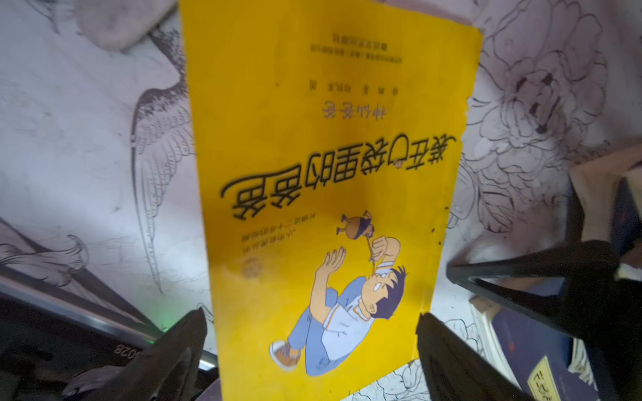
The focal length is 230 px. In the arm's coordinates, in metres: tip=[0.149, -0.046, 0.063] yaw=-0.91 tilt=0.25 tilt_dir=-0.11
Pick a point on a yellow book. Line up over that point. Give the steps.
Yellow book: pixel (331, 88)
Spot straight below the gripper: (300, 274)
Gap right in the image: about 0.018 m
Gap up in the image: about 0.091 m
Image right, in the arm's axes = (cos(yaw), sin(yaw)) = (cos(-0.91), sin(-0.91)) = (0.614, -0.790)
Image up, in the arm's axes = (-sin(yaw), cos(yaw)) = (0.790, 0.614)
Move = gap right * image right + gap up * image up = 0.018 * (0.614, -0.790) + 0.091 * (0.790, 0.614) = (0.083, 0.042) m
Target = tip + move = (0.149, -0.046) + (0.083, 0.042) = (0.232, -0.004) m
Length of the move = sqrt(0.083^2 + 0.042^2) = 0.093 m
Lined up to begin with (within 0.02 m)? 0.093 >= 0.02, so no
